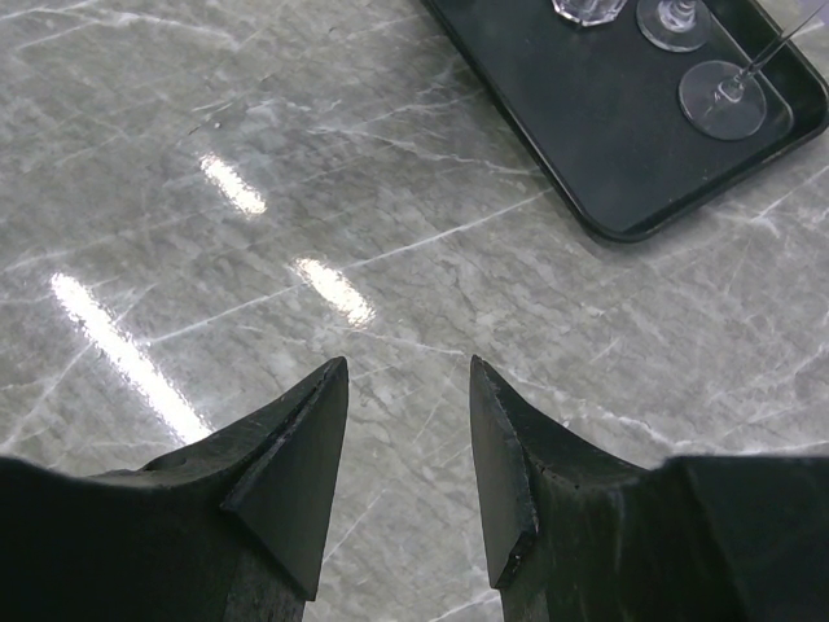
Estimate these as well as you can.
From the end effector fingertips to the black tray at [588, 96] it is 34.4 cm.
